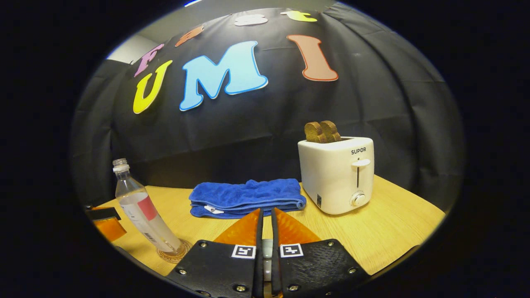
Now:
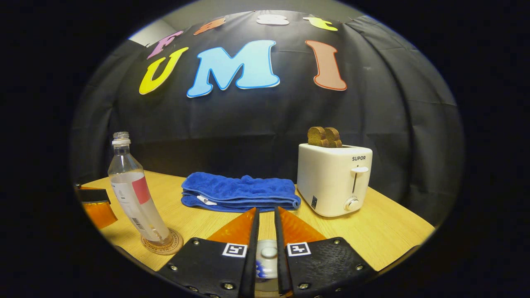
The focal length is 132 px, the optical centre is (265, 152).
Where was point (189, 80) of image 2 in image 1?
[178, 93]
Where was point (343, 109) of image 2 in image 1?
[338, 99]
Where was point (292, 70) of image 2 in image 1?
[279, 67]
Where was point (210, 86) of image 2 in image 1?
[200, 96]
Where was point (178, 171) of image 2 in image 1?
[186, 183]
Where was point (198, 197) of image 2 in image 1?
[205, 207]
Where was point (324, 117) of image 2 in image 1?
[320, 110]
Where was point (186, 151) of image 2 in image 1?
[189, 163]
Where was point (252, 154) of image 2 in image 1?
[253, 158]
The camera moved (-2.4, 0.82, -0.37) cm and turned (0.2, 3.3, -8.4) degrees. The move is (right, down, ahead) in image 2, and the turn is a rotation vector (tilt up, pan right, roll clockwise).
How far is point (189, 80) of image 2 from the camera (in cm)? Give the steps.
In image 1: (178, 93)
Lens distortion: too large to triangulate
Estimated depth ~ 40.2 cm
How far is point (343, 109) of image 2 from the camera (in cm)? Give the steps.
In image 1: (338, 99)
Lens distortion: too large to triangulate
Estimated depth ~ 42.1 cm
